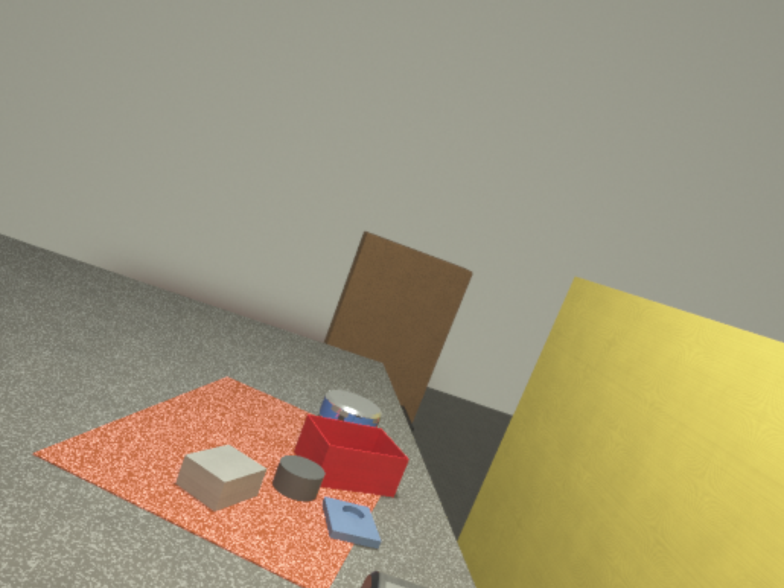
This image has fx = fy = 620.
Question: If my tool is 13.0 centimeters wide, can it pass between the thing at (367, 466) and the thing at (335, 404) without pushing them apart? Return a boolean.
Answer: false

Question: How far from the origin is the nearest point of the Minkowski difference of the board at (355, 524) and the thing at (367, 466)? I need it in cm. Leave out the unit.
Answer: 3.4

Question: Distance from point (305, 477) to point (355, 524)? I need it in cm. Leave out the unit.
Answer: 6.7

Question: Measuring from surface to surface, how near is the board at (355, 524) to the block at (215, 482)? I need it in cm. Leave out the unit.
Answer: 6.8

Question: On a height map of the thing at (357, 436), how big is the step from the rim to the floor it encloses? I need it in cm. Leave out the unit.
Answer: 4.7

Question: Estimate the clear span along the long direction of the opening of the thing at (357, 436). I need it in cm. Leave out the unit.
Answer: 9.8

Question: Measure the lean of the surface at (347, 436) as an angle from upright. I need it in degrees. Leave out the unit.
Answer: 0

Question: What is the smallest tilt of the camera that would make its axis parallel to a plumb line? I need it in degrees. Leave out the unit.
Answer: 84

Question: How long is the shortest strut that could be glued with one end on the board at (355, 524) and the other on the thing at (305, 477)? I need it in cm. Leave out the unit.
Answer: 0.9

